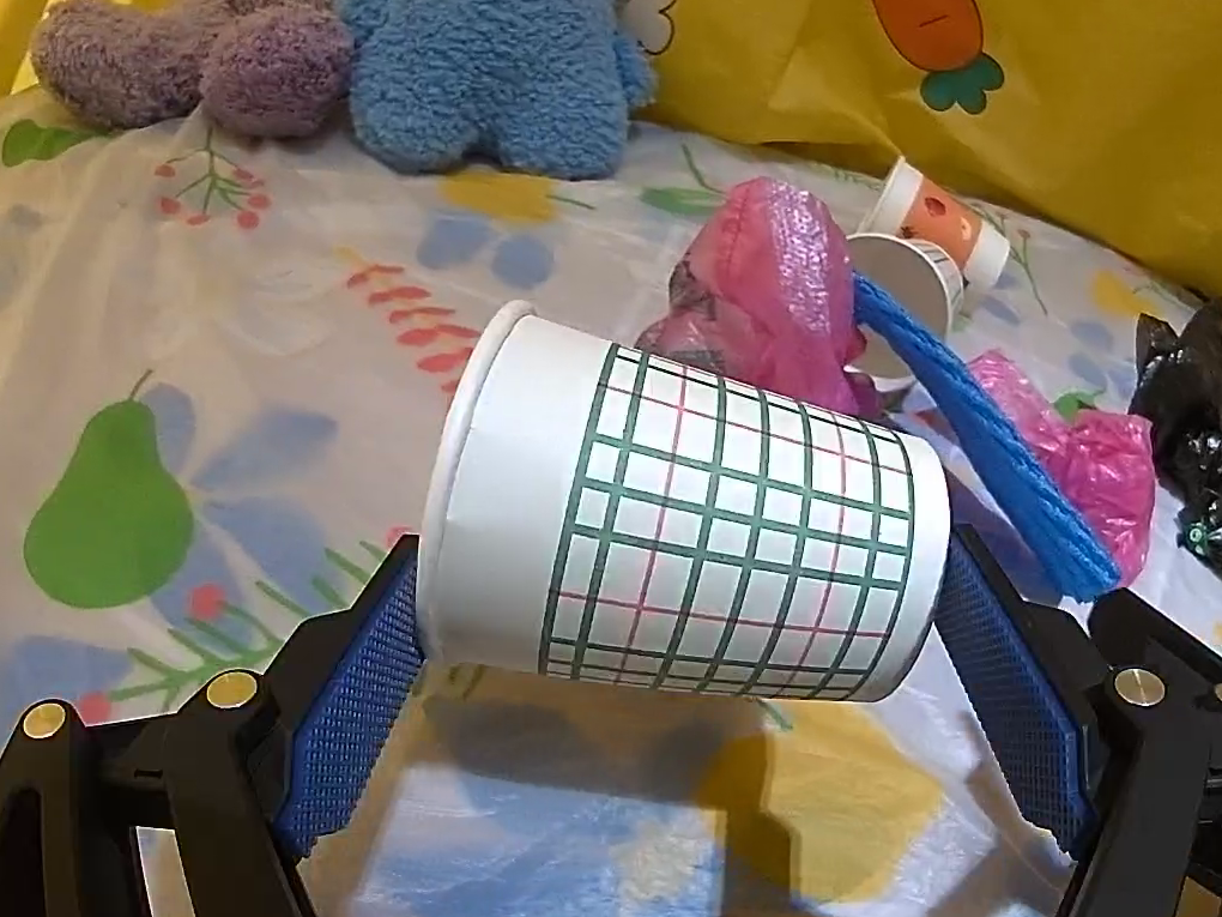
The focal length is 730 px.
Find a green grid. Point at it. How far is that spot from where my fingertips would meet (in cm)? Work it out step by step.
Where the fingertips would meet: pixel (684, 544), depth ≈ 13.1 cm
Green grid: pixel (578, 652), depth ≈ 10.0 cm
Ahead = object depth - fingertip depth = 10.0 - 13.1 = -3.1 cm
Right of the fingertips ≈ -1.5 cm
Down from the fingertips ≈ 0.9 cm
Distance = √(ahead² + right² + down²) = √((-3.1)² + (-1.5)² + 0.9²) = 3.6 cm
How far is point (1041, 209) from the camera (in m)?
0.53
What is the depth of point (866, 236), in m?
0.29
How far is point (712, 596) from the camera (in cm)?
9.8
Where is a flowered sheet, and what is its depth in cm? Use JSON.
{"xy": [79, 415], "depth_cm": 18.2}
